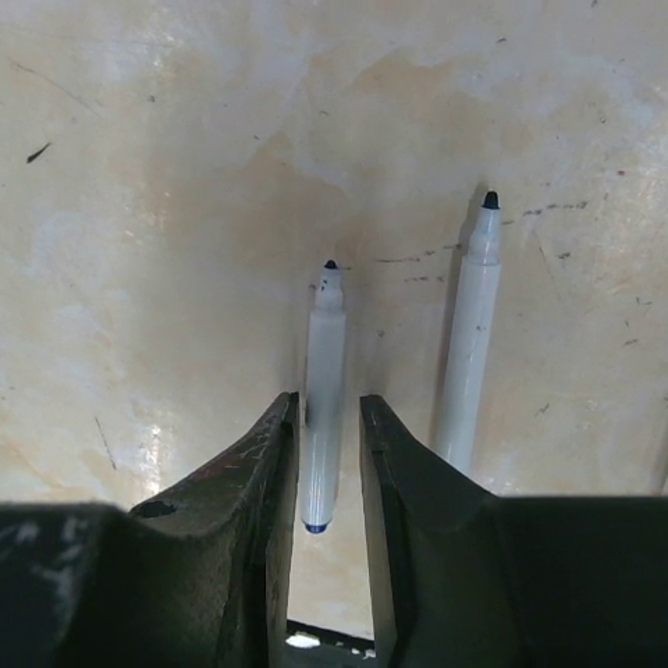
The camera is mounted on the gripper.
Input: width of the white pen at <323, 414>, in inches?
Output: 0.4 in.
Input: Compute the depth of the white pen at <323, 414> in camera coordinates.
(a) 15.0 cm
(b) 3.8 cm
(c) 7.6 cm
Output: a
